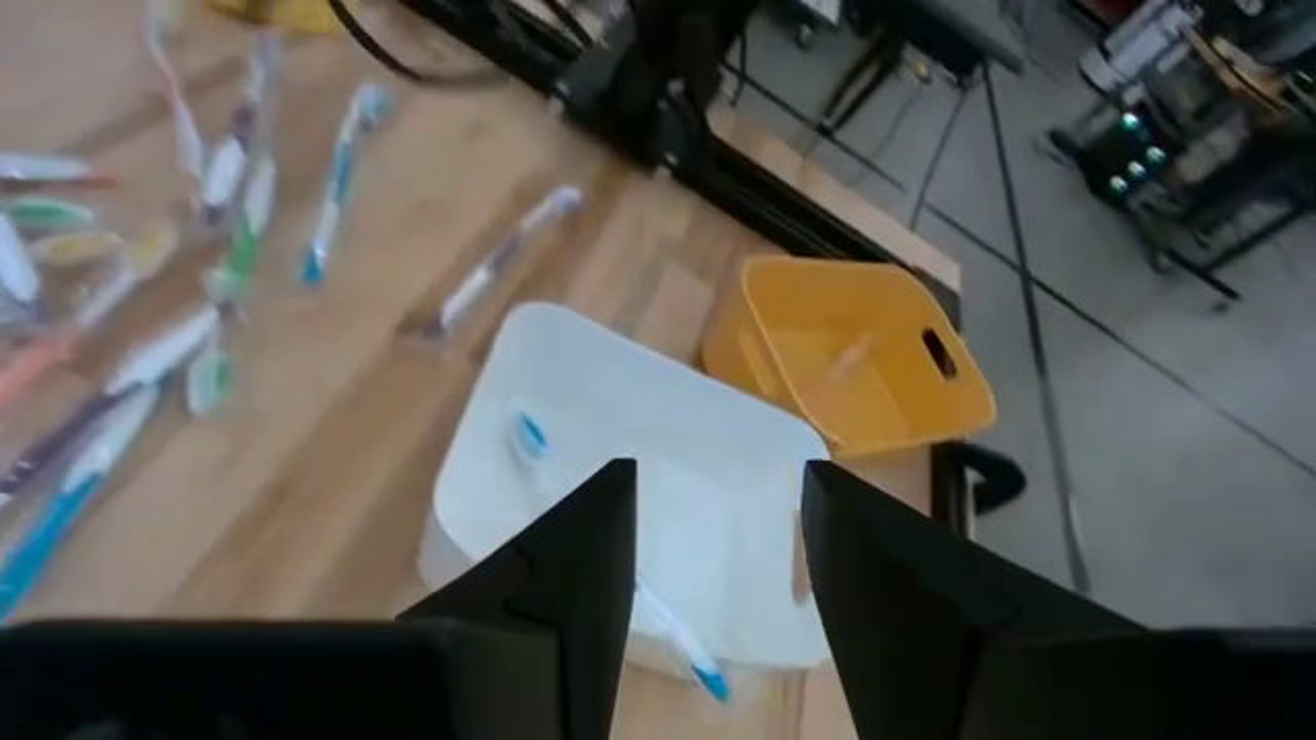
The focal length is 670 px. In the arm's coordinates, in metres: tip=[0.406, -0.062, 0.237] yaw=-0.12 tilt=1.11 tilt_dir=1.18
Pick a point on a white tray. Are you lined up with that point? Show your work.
White tray: pixel (619, 391)
Going straight down, the gripper lands: below the image
Offset right in the image ≈ 0.068 m
Offset up in the image ≈ 0.178 m
Image right, in the arm's axes = (cos(yaw), sin(yaw)) = (cos(-0.12), sin(-0.12)) = (0.993, -0.120)
Image up, in the arm's axes = (-sin(yaw), cos(yaw)) = (0.120, 0.993)
Move = offset right × image right + offset up × image up = 0.068 × (0.993, -0.120) + 0.178 × (0.120, 0.993) = (0.089, 0.169) m
Target = tip + move = (0.406, -0.062) + (0.089, 0.169) = (0.495, 0.107) m
Length of the move = √(0.089² + 0.169²) = 0.191 m
Lined up (within 0.02 m)? 0.191 ≥ 0.02, so no
